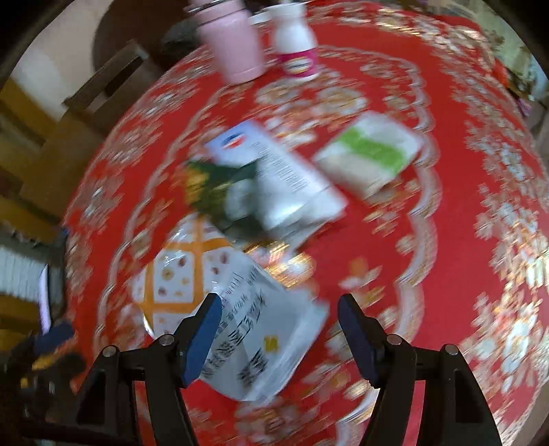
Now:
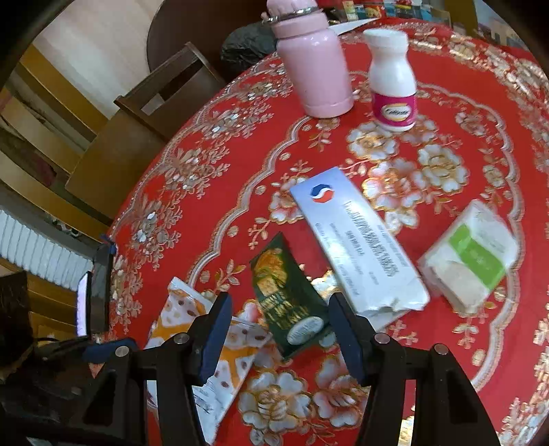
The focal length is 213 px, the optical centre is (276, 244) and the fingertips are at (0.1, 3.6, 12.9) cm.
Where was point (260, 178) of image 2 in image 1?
[184, 136]
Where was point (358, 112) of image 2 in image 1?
[270, 75]
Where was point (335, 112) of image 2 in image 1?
[249, 76]
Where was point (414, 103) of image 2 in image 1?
[315, 59]
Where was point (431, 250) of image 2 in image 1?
[323, 148]
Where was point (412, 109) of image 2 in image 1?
[313, 63]
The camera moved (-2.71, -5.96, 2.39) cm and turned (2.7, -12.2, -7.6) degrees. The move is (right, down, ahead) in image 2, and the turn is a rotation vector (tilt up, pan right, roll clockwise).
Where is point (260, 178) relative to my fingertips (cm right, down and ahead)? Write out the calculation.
Same point in image 1: (184, 136)
Lens distortion: too large to triangulate
Depth by eye ≈ 20.4 cm
Right of the camera ≈ -1.6 cm
Down from the camera ≈ -6.6 cm
From the fingertips = (right, down, depth) - fingertips = (-1.6, -6.6, 20.4) - (0.1, 3.6, 12.9) = (-1.7, -10.2, 7.5) cm
Would the fingertips close on that exact spot? no
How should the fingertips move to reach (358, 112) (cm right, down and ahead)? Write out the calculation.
Same point in image 1: (270, 75)
Lens distortion: too large to triangulate
Depth by eye ≈ 19.5 cm
Right of the camera ≈ 9.3 cm
Down from the camera ≈ -15.0 cm
From the fingertips = (right, down, depth) - fingertips = (9.3, -15.0, 19.5) - (0.1, 3.6, 12.9) = (9.2, -18.6, 6.6) cm
Would the fingertips close on that exact spot? no
